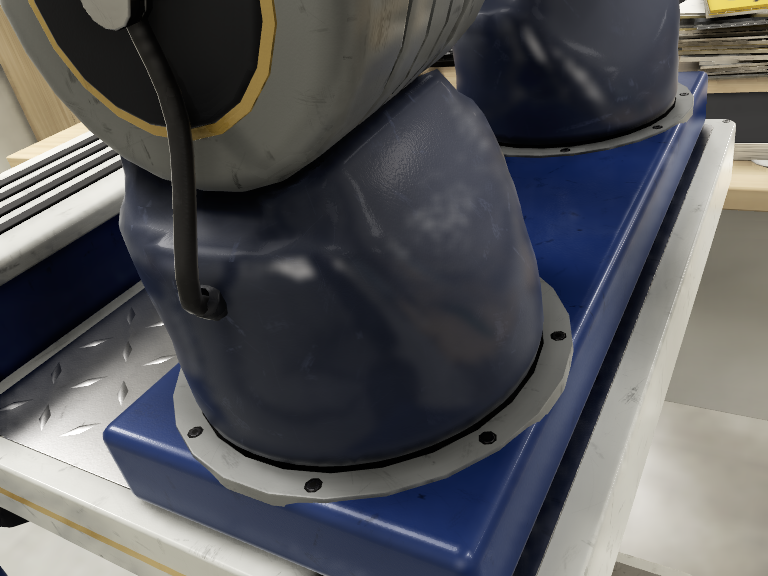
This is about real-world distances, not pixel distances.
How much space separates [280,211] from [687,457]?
128.6cm

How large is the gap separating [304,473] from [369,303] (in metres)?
0.07

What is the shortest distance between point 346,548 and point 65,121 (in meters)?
3.55

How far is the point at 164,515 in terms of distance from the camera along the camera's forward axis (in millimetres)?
274

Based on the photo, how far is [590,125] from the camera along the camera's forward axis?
1.306 feet

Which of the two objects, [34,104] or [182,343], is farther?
[34,104]

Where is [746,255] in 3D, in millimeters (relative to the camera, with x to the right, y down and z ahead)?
(408, -37, 761)

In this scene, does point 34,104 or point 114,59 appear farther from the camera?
point 34,104

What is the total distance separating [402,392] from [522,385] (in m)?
0.06

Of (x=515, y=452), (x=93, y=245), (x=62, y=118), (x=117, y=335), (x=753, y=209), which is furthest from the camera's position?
(x=62, y=118)

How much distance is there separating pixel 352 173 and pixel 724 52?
85.5cm

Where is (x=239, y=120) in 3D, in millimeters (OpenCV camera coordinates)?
(-36, -42, 169)

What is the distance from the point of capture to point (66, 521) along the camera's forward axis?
0.31 metres

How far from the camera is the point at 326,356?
0.19m

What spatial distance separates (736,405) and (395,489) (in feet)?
2.65

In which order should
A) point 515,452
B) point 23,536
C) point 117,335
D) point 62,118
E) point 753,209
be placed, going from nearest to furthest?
point 515,452 < point 117,335 < point 753,209 < point 23,536 < point 62,118

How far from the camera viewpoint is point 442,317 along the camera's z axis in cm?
20.0

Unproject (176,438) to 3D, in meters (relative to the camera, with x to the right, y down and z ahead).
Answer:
(-0.077, 0.056, 0.251)

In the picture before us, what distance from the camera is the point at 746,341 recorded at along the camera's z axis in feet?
2.68

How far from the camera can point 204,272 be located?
188mm

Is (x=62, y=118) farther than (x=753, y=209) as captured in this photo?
Yes

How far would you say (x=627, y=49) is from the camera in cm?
39.1

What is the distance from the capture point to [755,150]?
2.178 feet
